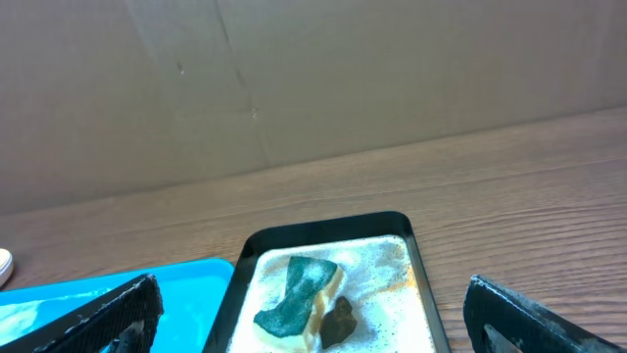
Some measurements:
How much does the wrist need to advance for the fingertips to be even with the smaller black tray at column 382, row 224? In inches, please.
9.4 in
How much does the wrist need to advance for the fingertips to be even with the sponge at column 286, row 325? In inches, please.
4.6 in
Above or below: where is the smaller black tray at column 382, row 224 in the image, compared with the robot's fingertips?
above
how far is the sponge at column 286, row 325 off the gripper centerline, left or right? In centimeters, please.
left: 2.1 cm
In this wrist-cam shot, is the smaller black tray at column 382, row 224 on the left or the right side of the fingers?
right
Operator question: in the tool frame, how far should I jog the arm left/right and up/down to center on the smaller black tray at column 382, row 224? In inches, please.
right: 3.2 in, then down: 5.2 in
